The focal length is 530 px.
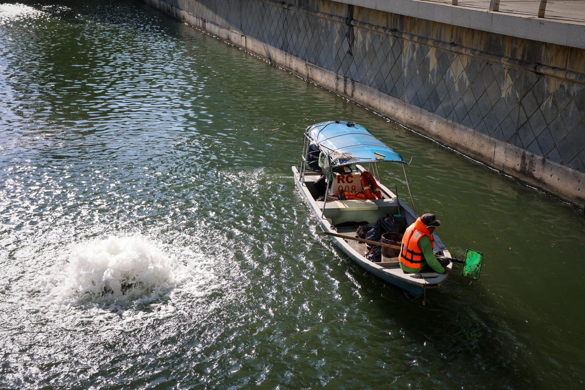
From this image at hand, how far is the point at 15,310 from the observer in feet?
31.2

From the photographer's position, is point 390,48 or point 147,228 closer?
point 147,228

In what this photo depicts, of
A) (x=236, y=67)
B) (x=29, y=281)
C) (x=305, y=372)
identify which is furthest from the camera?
(x=236, y=67)

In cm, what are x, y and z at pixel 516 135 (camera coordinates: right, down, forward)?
(639, -171, 1518)

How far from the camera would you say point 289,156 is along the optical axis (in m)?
17.3

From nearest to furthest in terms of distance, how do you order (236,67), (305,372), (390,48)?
(305,372)
(390,48)
(236,67)

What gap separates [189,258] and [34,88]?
17.1 m

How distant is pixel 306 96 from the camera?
24.6 metres

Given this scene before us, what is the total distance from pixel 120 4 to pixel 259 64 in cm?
2822

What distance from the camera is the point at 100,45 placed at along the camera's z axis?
110 feet

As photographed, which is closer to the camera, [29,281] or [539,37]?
[29,281]

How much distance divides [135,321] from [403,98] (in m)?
14.1

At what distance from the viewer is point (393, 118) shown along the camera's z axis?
2078 centimetres

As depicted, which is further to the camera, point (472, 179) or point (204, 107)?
point (204, 107)

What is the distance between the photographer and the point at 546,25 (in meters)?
13.2

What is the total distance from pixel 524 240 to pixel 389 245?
4022 millimetres

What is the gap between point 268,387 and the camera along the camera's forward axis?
8078 mm

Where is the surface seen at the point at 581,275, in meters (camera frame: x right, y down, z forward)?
(6.00, 1.67, 11.02)

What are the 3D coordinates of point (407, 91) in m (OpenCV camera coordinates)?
(4.30, -3.88, 19.86)

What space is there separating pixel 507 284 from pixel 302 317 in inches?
168

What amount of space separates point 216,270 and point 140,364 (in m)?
2.87

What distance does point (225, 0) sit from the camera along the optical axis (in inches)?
1458

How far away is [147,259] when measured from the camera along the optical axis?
10602 millimetres
